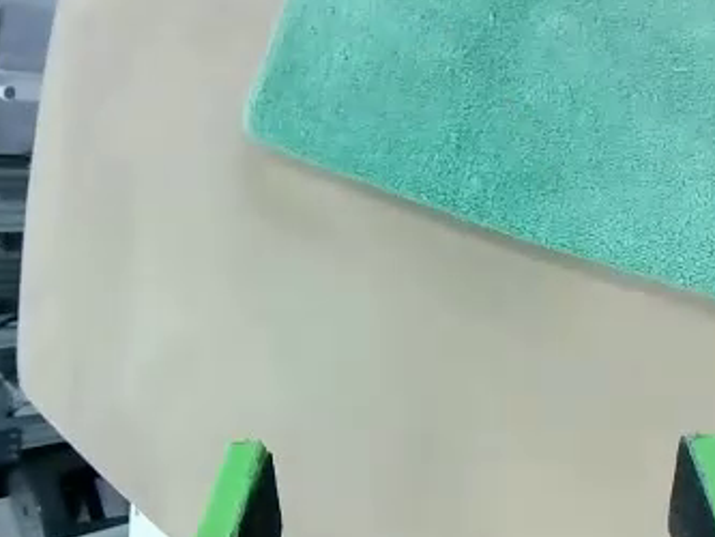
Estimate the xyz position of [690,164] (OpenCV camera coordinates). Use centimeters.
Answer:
(14.7, -4.7, 32.1)

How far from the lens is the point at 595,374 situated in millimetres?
359

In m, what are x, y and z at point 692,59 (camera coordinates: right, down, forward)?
(0.148, -0.095, 0.317)

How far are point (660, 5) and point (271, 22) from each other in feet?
0.919

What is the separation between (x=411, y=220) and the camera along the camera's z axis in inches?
17.19

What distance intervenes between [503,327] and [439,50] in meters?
0.155

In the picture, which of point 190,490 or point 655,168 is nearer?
point 655,168

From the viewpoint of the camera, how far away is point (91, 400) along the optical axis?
71.5 cm

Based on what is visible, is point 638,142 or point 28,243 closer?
point 638,142

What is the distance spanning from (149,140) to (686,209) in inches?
17.60

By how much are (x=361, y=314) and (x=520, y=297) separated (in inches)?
4.39

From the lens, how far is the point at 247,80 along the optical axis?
1.758 feet

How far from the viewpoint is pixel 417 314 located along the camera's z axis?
43.5cm

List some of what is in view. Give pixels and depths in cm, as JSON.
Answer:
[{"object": "green towel", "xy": [567, 89], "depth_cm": 36.2}]

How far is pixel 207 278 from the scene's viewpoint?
1.881 ft

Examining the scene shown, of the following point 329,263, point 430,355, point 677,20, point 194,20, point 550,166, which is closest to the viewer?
point 677,20

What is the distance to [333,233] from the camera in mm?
478

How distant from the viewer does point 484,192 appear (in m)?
0.398
